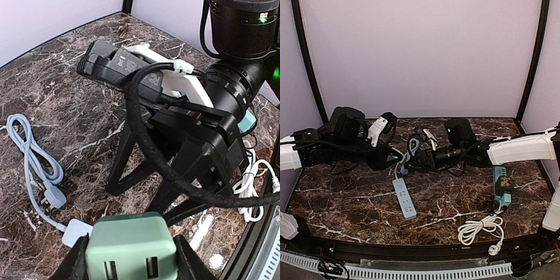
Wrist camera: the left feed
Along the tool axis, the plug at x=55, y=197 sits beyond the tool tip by 6.4 in.
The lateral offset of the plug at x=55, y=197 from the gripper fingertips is 4.5 in to the left.
